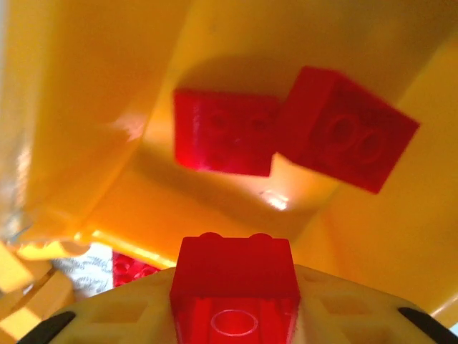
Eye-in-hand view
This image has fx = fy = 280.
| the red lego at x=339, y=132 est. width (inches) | 1.2 |
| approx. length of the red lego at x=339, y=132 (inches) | 1.9 |
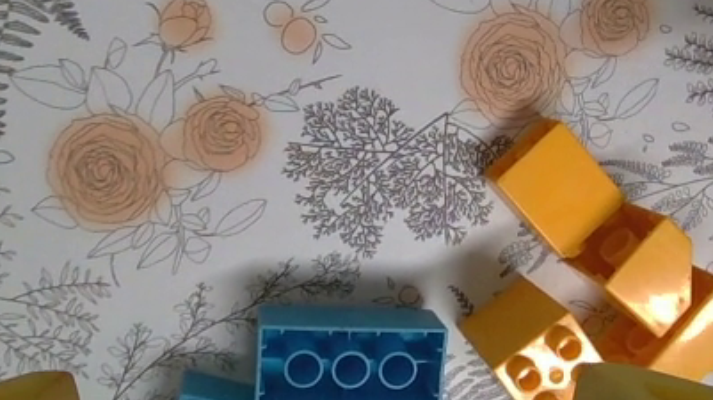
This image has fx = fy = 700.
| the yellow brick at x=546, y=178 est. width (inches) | 1.6 |
